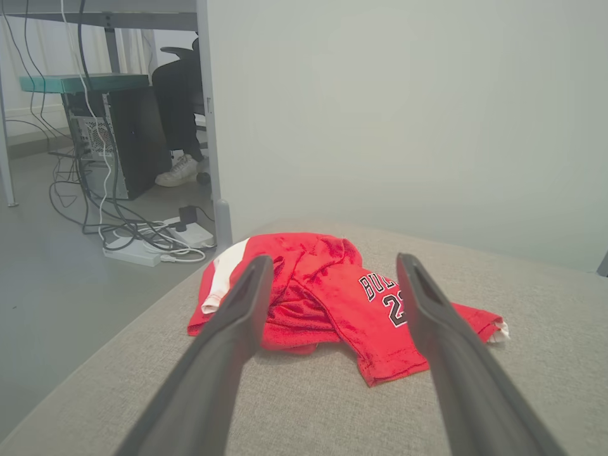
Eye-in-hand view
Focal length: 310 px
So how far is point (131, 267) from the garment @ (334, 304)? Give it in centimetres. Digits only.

95.0

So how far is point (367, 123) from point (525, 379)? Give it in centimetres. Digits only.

58.0

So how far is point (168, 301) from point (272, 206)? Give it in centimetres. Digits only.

54.2

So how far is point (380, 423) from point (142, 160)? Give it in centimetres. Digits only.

165.5

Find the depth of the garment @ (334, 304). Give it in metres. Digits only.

0.267

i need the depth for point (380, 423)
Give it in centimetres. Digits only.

21.2

